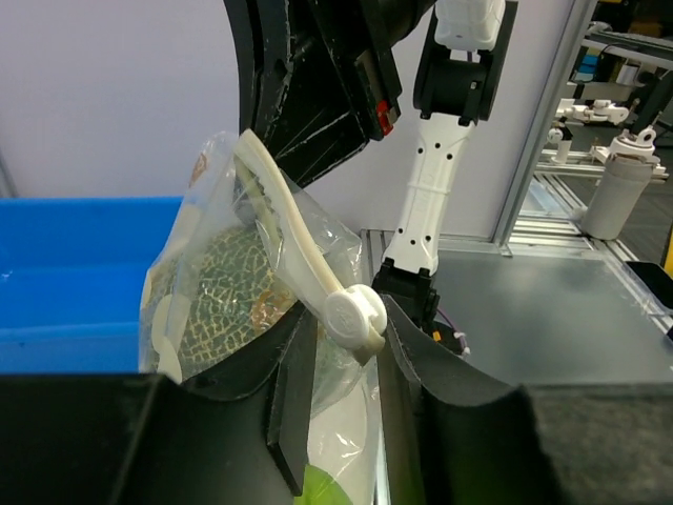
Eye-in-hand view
Looking at this photo, what's the depth of the spot at pixel [151, 49]?
A: 68.3 centimeters B: 321.1 centimeters C: 114.4 centimeters D: 191.6 centimeters
A: 68.3 centimeters
The spot at pixel [373, 62] is it farther from camera than the spot at pixel [154, 59]?
A: No B: Yes
A: No
Based on this photo, what's the distance between the spot at pixel [154, 59] and the spot at pixel [373, 62]?
A: 98.5 centimeters B: 64.1 centimeters C: 27.1 centimeters D: 41.7 centimeters
B: 64.1 centimeters
How far is the spot at pixel [625, 478] from where the picture was taken (cm)?
2.9 centimeters
What's the range from the camera to the spot at pixel [394, 451]?
A: 8.8 centimeters B: 13.4 centimeters
A: 8.8 centimeters
I want to know how far the spot at pixel [74, 32] is from the camera.
A: 217.2 centimeters B: 120.3 centimeters C: 66.7 centimeters D: 391.9 centimeters
C: 66.7 centimeters
